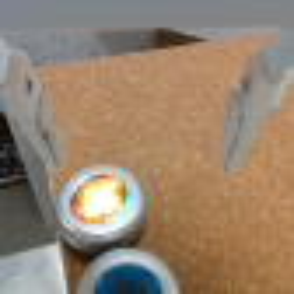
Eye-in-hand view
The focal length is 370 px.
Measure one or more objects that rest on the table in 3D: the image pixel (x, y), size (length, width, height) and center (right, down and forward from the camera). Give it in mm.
1. silver round push light: [99, 208]; [63, 61, 43]; [-35, 51, 285] mm

